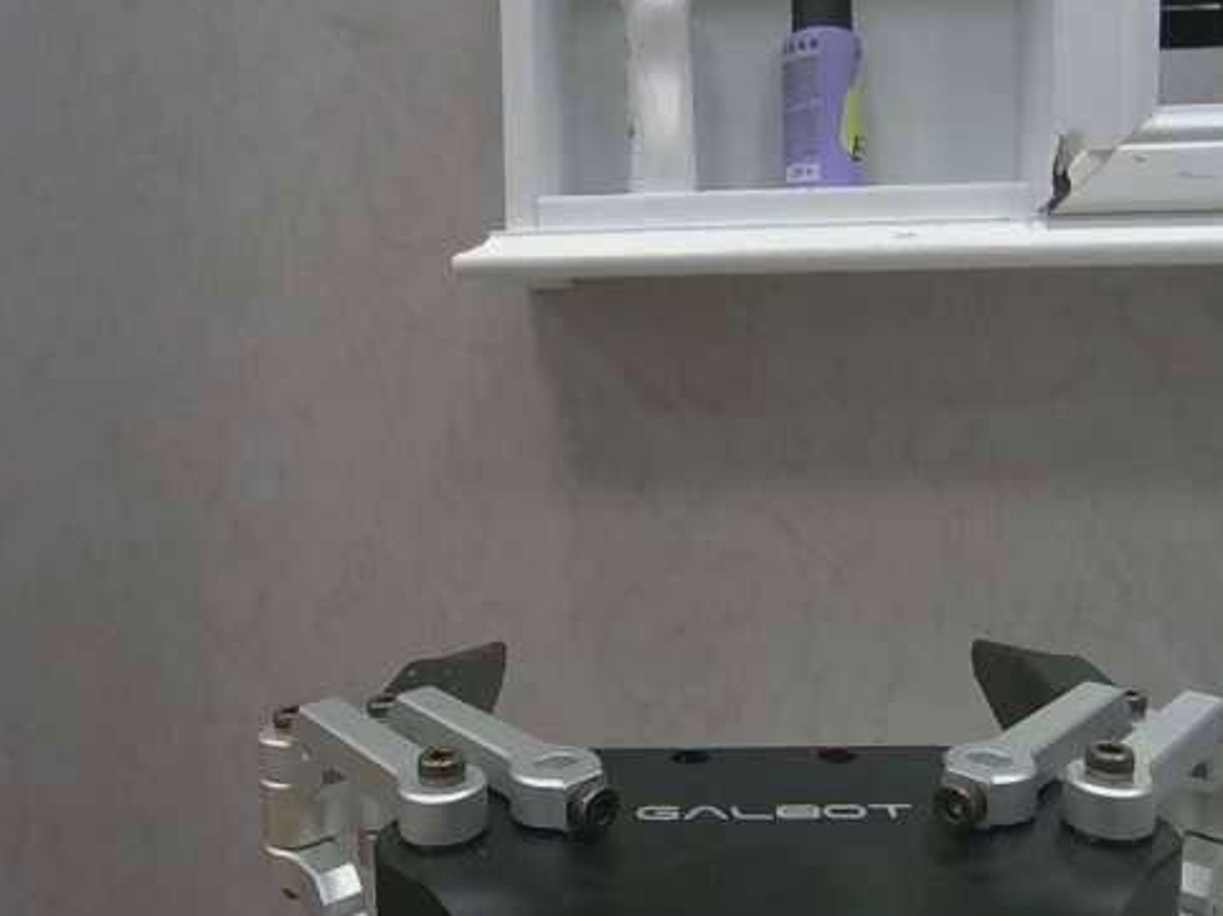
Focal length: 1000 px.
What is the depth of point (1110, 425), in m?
0.595
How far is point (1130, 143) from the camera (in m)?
0.474
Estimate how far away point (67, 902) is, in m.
0.728
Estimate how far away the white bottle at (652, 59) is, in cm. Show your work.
Actual size ≈ 3.3 cm
Opposite edges: (629, 60), (690, 58)
Size in the image = √((690 − 629)² + (60 − 58)²) = 61 px
Depth = focal length × actual size / size in the image = 1000 × 3.3 / 61 = 54.1 cm
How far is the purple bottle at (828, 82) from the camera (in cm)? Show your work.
Actual size ≈ 4.1 cm
Opposite edges: (785, 82), (858, 82)
Size in the image = 858 − 785 = 73 px
Depth = focal length × actual size / size in the image = 1000 × 4.1 / 73 = 56.2 cm
